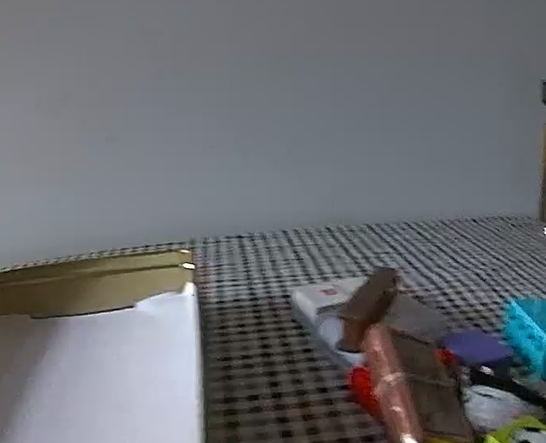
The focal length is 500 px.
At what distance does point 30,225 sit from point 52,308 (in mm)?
241

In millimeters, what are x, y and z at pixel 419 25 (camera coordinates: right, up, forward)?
(193, 271, 602)

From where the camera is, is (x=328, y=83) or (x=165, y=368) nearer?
(x=165, y=368)

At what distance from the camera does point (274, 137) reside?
60.1 centimetres

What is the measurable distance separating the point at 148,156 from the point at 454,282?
37.0 centimetres

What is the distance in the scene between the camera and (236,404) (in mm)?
260

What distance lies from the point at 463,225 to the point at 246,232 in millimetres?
290

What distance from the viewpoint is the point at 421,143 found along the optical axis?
639 mm

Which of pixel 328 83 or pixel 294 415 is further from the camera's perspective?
pixel 328 83

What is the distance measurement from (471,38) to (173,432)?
63.2 cm

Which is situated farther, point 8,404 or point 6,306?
point 6,306

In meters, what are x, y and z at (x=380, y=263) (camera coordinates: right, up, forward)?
(0.109, -0.040, 0.488)

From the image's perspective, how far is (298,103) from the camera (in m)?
0.597

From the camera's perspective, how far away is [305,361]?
0.306 metres

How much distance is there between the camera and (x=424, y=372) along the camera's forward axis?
224mm

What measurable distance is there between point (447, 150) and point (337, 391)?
474 mm

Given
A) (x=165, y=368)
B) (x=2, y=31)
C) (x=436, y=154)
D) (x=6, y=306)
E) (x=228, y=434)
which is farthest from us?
(x=436, y=154)

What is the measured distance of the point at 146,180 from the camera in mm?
581

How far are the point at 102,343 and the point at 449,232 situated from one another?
1.480 ft

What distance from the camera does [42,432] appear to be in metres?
0.225

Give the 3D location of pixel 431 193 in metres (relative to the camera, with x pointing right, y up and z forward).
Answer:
(0.217, 0.046, 0.658)

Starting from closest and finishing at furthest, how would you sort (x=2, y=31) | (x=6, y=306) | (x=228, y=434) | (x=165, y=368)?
(x=228, y=434) < (x=165, y=368) < (x=6, y=306) < (x=2, y=31)

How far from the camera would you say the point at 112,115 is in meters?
0.557
